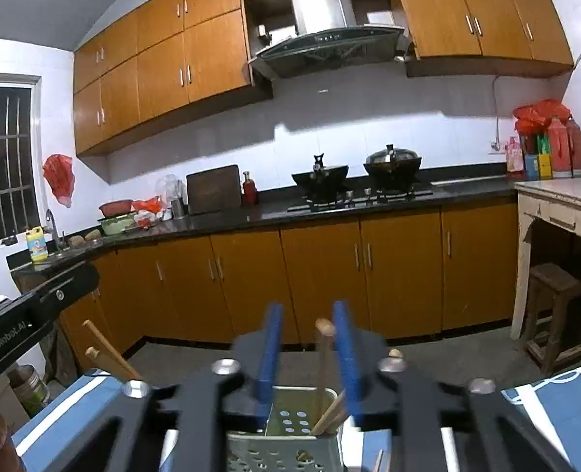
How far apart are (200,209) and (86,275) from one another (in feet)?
6.508

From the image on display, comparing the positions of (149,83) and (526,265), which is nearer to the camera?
(526,265)

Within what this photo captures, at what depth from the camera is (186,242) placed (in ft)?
5.140

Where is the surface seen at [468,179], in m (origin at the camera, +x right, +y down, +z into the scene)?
(1.096, -0.349, 1.583)

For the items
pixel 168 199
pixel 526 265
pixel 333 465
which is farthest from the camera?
pixel 168 199

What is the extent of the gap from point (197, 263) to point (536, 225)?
1750 millimetres

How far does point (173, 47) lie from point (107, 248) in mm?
1357

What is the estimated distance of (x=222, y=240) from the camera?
4.949 feet

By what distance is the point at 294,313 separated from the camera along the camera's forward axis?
151.9 centimetres

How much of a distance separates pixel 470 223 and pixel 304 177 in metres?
0.866

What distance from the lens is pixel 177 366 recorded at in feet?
5.162

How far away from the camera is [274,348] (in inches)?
3.54

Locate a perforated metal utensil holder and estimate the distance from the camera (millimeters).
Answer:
[290,452], 204 millimeters

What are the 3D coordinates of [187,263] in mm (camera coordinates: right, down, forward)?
(-574, 152, 1597)

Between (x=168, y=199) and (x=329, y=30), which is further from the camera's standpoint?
(x=168, y=199)

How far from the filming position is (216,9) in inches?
55.30

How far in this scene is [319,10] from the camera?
4.387 ft

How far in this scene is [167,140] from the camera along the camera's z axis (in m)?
2.097
